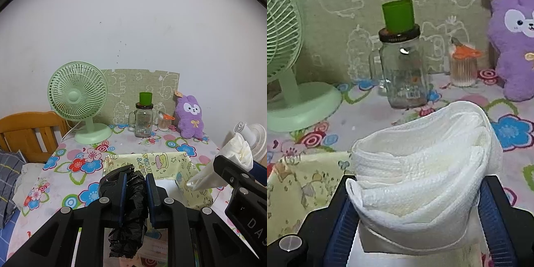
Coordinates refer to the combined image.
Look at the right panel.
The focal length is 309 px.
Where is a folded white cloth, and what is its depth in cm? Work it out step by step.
Location: (422, 168)
Edge pixels: (406, 123), (454, 247)
Size in pixels = √((454 − 406)² + (247 − 123)²) = 133 px
True size ≈ 5.4 cm
Distance = focal length × true size ÷ size in pixels = 309 × 5.4 ÷ 133 = 12.5 cm
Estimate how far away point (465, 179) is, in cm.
11.0
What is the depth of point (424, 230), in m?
0.10
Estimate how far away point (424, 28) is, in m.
0.63
